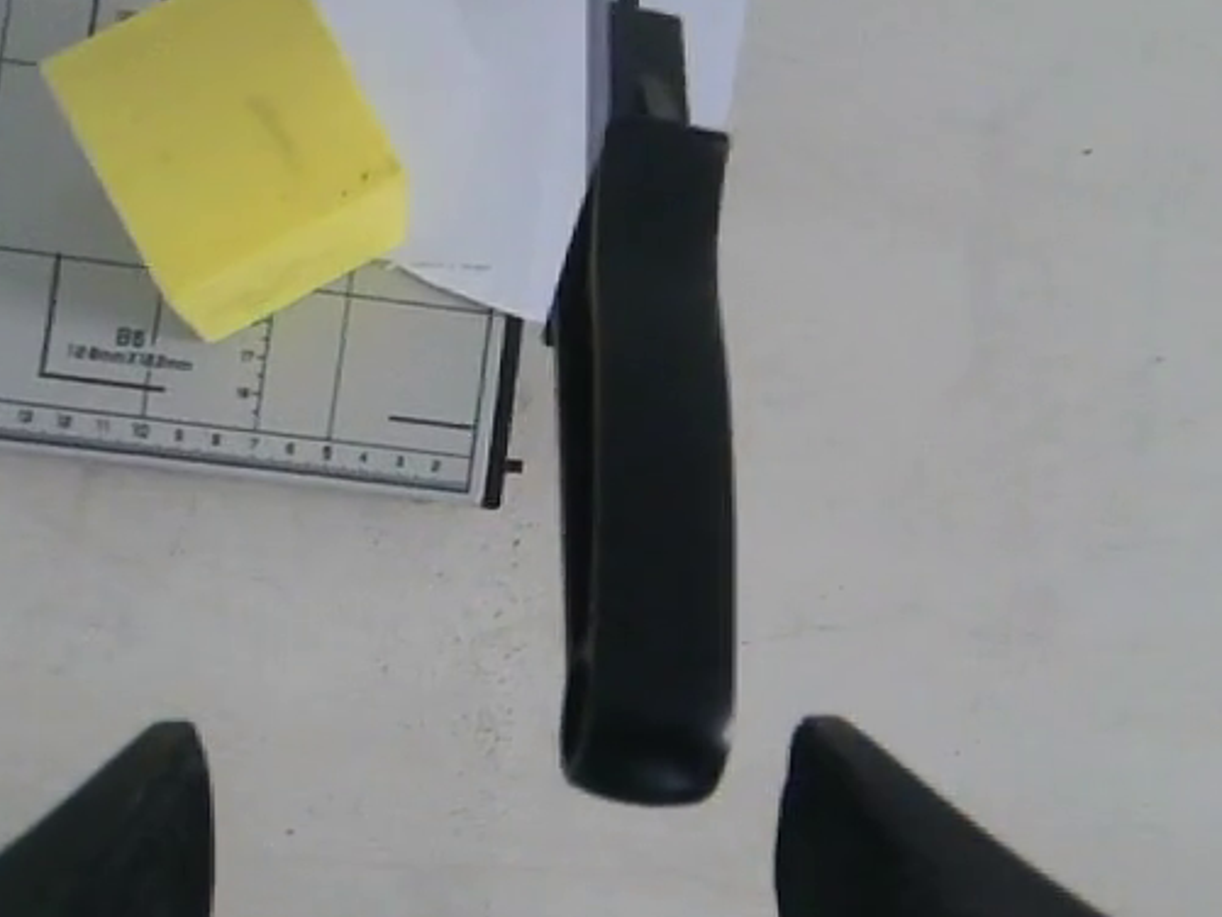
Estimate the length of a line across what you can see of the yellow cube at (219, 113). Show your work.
Physical size ≈ 7.7 cm
Opposite edges: (161, 5), (313, 288)
Apparent size = √((313 - 161)² + (288 - 5)²) = 321 px
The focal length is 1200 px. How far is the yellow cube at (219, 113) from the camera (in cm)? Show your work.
Depth = focal length × physical size / apparent size = 1200 × 7.7 / 321 = 28.8 cm
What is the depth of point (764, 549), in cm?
37.5
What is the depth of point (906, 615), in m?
0.377
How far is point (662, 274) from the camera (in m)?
0.162
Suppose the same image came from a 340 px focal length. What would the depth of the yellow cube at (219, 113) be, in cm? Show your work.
Depth = focal length × physical size / apparent size = 340 × 7.7 / 321 = 8.2 cm
